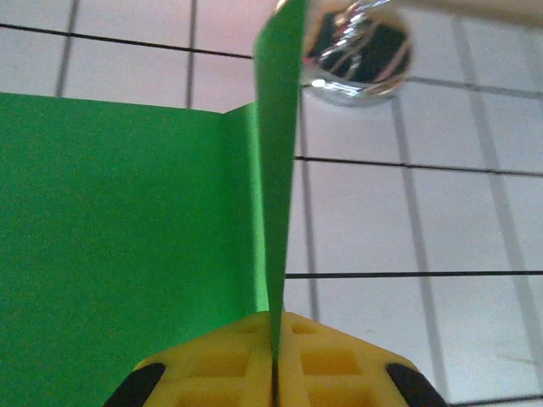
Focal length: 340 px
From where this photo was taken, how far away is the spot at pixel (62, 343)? 0.204 m
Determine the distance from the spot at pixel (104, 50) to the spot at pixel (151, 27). 0.047 m
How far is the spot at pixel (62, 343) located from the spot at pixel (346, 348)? 0.205 m
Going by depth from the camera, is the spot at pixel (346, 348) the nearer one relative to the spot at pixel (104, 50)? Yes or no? Yes
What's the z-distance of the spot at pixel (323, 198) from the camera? 0.284 m
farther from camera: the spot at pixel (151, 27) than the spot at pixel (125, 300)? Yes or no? Yes
